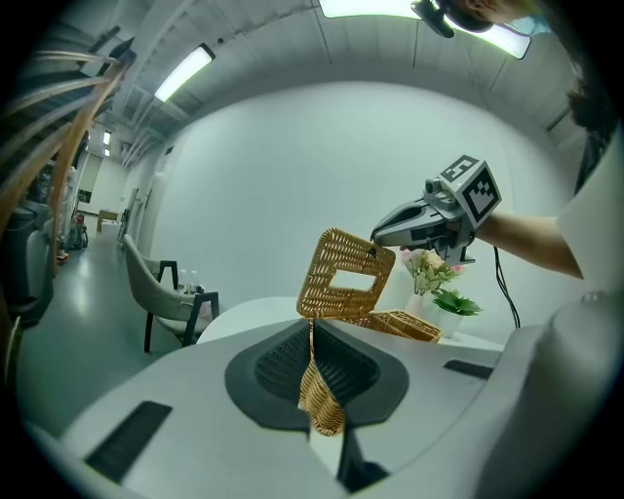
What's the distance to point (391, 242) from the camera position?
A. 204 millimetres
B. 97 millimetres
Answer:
A.
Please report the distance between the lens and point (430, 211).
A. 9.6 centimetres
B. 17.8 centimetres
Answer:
B.
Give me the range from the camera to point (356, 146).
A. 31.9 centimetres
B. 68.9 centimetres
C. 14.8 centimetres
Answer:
B.
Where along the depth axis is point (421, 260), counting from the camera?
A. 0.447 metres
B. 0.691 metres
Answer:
A.
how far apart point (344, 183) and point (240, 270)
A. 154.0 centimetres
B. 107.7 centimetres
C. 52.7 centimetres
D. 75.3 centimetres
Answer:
D.
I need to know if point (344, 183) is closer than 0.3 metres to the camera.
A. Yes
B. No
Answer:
B.
